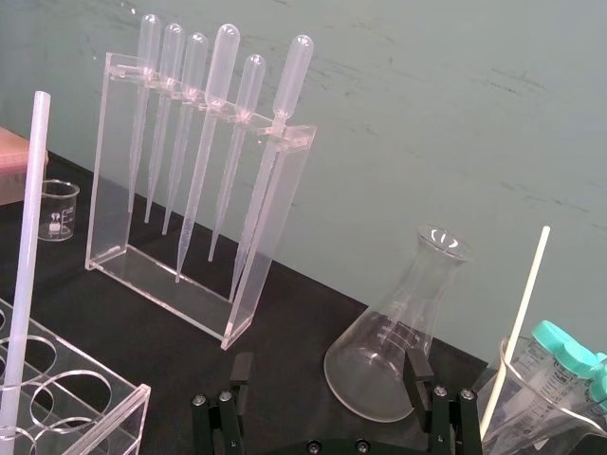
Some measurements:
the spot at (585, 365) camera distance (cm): 21.8
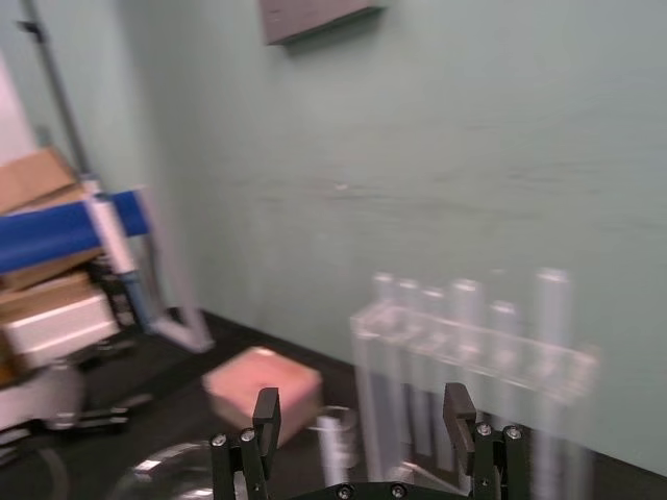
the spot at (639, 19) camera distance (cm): 46.3
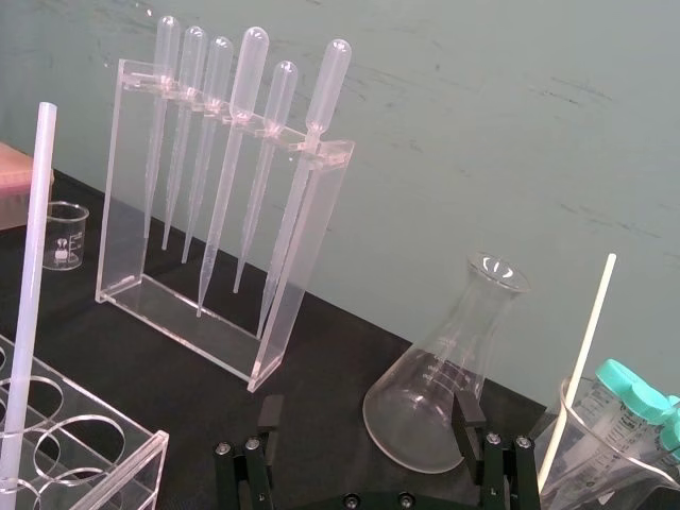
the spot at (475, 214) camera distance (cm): 62.9
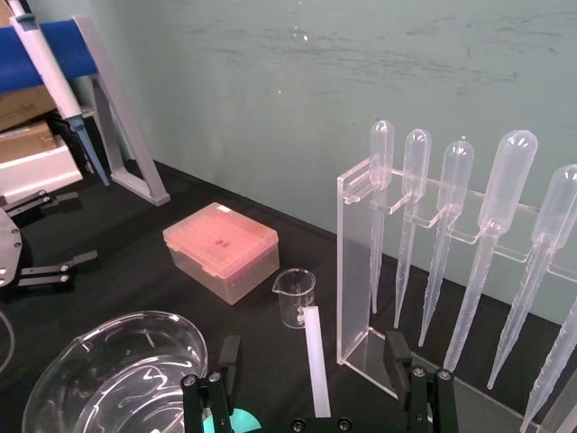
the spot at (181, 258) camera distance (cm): 41.9
